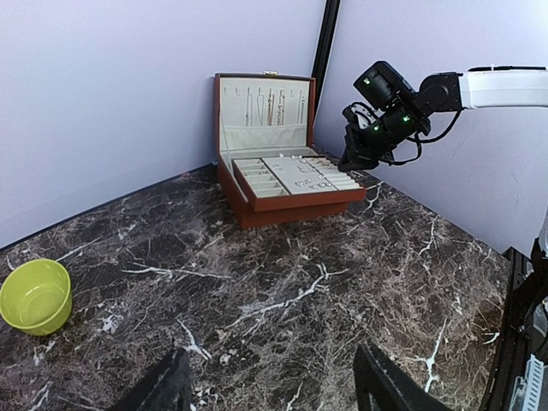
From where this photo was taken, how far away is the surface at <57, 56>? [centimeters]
33.4 cm

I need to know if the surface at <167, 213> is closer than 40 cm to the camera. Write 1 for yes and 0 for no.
0

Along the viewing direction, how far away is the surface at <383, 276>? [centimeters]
47.1 cm

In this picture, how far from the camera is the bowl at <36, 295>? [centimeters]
31.6 cm

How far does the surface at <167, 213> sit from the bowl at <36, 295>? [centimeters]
27.8 cm

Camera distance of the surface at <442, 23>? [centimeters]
53.4 cm

